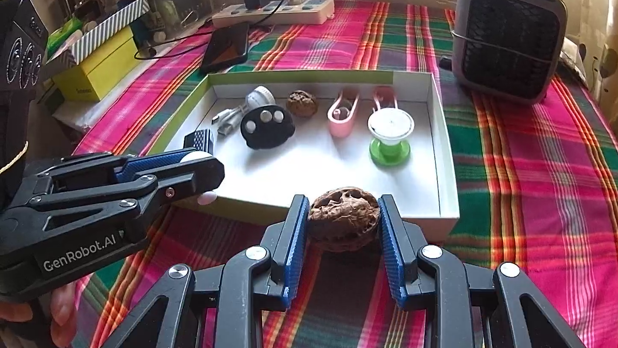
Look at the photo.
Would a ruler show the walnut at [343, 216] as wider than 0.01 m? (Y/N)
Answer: Y
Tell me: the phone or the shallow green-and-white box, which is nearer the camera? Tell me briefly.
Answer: The shallow green-and-white box, I think.
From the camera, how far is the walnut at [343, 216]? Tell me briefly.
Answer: Estimated at 0.100 m.
